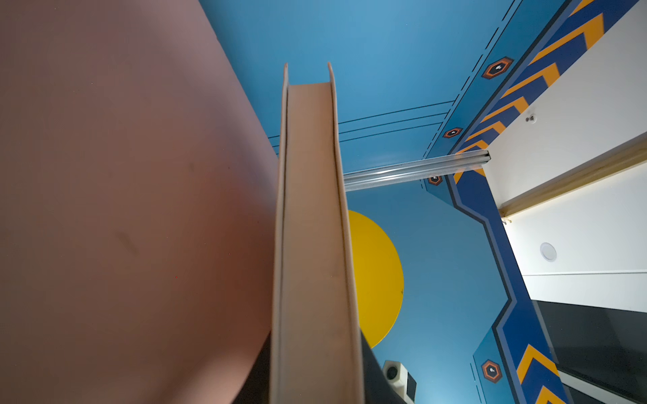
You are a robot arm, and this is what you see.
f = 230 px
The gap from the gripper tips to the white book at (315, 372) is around 37 millimeters.
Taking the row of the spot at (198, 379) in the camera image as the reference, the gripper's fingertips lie above it.
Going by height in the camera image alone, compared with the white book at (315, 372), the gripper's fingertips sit higher.
